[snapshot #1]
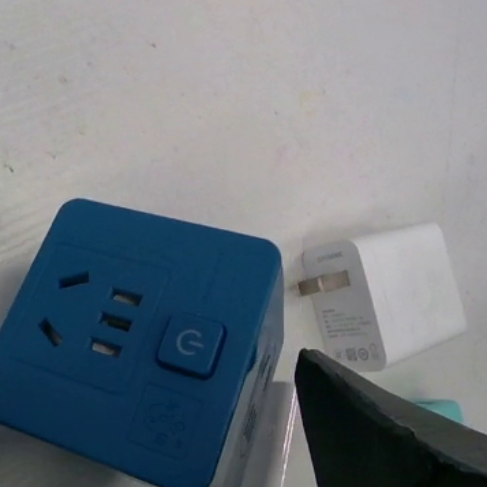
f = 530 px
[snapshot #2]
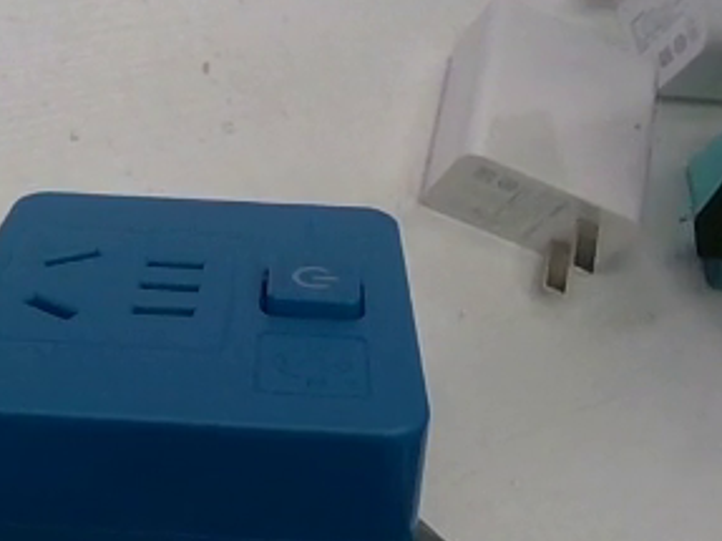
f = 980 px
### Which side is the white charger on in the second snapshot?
right

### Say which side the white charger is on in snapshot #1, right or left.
right

